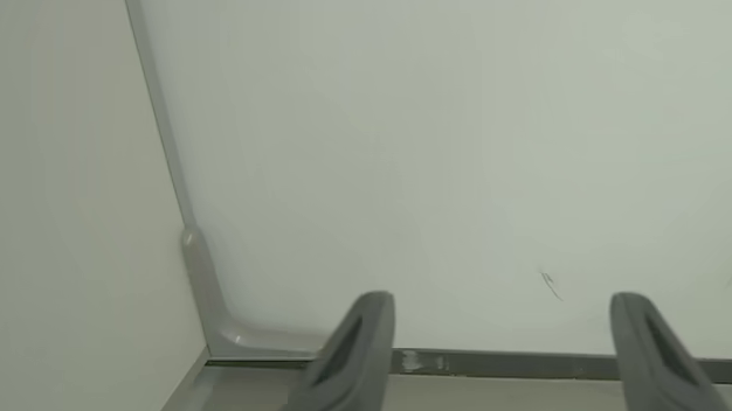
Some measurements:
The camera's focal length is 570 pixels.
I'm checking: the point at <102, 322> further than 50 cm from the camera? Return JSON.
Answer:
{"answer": true}
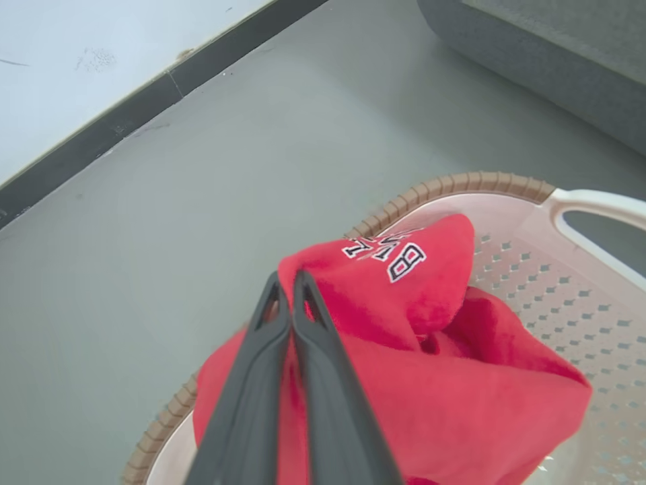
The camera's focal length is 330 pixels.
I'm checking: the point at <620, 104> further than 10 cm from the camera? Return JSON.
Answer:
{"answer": true}
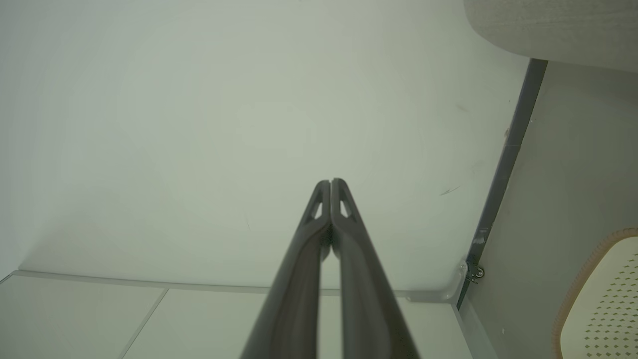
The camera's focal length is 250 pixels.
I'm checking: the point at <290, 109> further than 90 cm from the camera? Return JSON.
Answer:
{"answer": false}
